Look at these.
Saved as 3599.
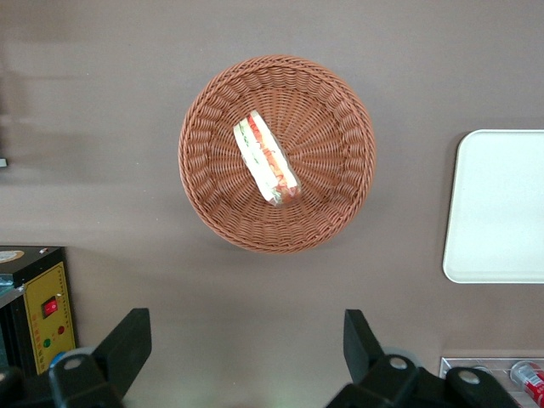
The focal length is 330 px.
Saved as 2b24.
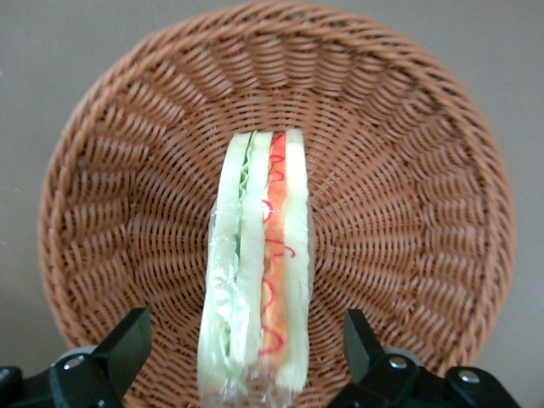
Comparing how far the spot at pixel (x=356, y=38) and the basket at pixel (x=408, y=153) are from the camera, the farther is the basket at pixel (x=408, y=153).
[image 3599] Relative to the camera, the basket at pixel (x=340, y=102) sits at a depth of 19.0 inches.
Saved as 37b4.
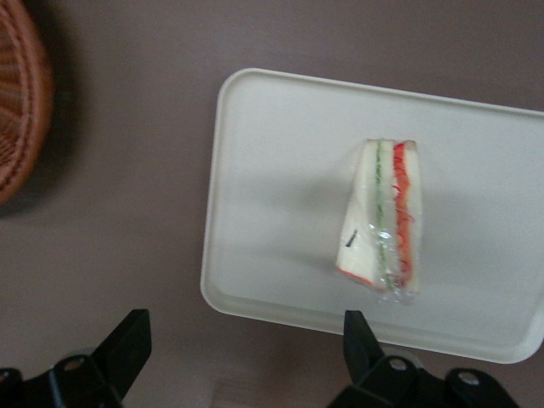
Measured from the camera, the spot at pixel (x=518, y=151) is 12.2 inches away.
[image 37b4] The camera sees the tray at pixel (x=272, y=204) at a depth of 13.7 inches.
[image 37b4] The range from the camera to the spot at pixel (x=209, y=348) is 16.1 inches.
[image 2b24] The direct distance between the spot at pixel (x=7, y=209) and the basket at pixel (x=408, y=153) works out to 11.9 inches.
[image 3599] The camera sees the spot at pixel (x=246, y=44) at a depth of 19.8 inches.
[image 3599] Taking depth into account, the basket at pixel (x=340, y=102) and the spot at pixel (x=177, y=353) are 21.3 inches apart.
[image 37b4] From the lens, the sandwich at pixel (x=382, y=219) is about 11.4 inches away.
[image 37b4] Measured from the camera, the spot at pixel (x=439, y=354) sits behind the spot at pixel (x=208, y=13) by 2.9 inches.
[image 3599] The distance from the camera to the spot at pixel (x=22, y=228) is 22.8 inches.
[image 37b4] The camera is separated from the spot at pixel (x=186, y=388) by 16.9 inches.
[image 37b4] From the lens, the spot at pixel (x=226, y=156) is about 13.3 inches away.
